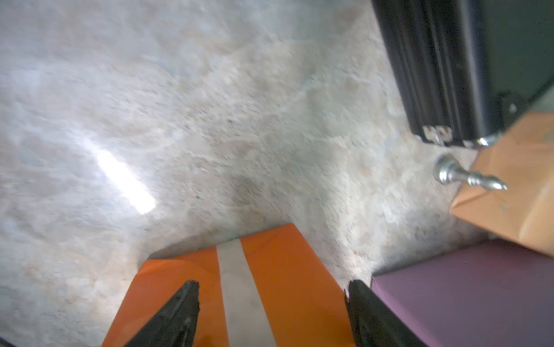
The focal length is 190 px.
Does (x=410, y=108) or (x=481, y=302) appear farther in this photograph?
(x=481, y=302)

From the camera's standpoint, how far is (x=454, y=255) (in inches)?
10.57

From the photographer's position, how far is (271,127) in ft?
0.52

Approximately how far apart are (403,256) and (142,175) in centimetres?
30.0

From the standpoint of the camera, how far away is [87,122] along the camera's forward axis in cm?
12.4

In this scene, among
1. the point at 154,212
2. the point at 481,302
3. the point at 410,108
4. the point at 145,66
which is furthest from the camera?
the point at 481,302

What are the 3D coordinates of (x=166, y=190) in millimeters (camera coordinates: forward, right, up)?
(147, -81, -9)

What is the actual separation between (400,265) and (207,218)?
0.823 feet

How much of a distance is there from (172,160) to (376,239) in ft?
0.74

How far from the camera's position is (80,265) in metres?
0.14

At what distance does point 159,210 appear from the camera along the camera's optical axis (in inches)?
5.87

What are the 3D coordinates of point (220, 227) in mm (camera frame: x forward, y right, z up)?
(167, -46, -40)

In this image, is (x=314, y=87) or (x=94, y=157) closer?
(x=94, y=157)

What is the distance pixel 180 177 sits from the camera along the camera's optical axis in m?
0.15

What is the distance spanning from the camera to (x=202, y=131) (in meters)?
0.14

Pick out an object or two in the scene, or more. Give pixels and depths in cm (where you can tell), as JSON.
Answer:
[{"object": "small metal knob", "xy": [449, 174], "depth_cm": 21.4}, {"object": "white ribbon band", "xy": [239, 285]}]

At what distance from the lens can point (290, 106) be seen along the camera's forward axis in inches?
6.21

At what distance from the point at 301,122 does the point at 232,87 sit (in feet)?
0.20
